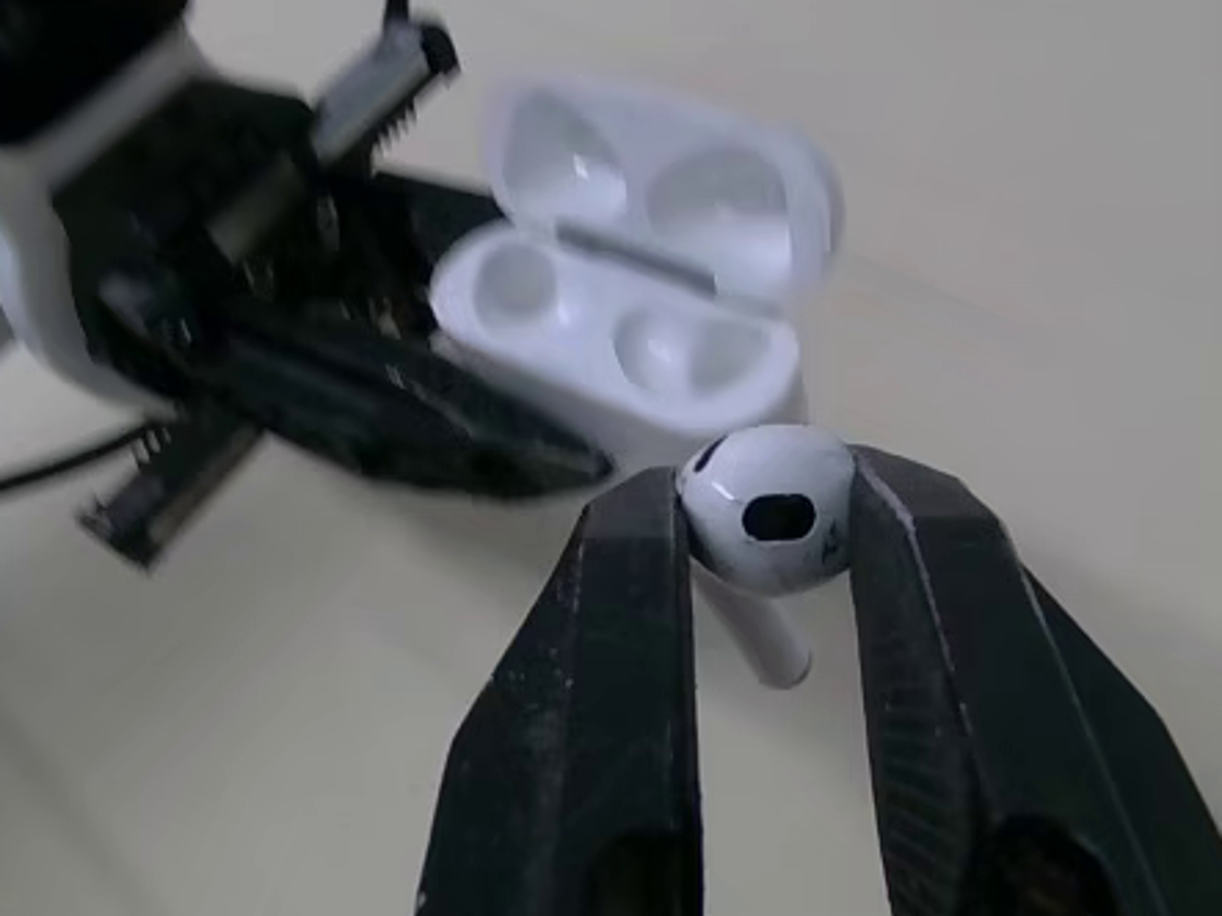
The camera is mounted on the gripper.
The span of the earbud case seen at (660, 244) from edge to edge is 1.7 in.
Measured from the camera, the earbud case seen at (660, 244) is 5.4 in away.
